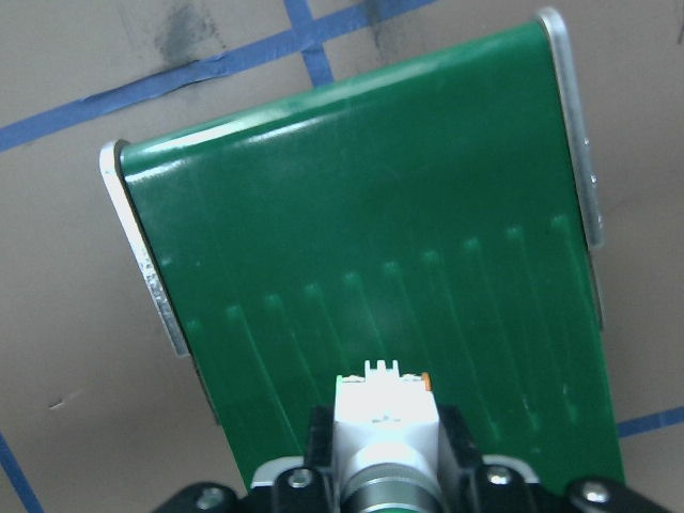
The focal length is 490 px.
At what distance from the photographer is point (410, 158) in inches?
6.63

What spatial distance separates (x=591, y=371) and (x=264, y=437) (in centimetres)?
12.8

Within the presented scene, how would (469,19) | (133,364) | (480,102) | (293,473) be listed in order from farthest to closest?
(133,364) → (469,19) → (480,102) → (293,473)

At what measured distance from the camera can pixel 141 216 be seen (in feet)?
0.573

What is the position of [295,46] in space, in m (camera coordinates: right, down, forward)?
(-0.024, -0.095, 0.227)

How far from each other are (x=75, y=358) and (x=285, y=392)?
14.5 centimetres

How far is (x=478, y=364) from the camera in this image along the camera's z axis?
7.31 inches

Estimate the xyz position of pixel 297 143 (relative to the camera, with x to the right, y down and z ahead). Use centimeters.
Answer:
(-1.7, -3.7, 16.8)

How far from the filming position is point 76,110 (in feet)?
0.773

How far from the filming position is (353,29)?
0.224 metres

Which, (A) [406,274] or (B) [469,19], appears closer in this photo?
(A) [406,274]

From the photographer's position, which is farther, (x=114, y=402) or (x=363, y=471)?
(x=114, y=402)

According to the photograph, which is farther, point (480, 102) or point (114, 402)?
point (114, 402)

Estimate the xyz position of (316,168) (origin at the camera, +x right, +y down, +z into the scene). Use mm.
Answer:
(-11, -29, 170)

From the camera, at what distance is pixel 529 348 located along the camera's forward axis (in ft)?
0.603

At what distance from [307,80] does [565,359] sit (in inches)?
6.42

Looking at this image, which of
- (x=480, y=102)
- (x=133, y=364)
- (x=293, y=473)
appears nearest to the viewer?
(x=293, y=473)

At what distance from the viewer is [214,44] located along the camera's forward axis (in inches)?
8.94

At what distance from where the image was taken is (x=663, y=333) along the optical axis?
0.255m

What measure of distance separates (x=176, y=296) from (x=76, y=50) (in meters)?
0.136

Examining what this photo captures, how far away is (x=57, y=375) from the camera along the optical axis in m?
0.269

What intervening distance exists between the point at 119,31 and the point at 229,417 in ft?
0.589

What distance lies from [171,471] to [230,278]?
16.5 centimetres
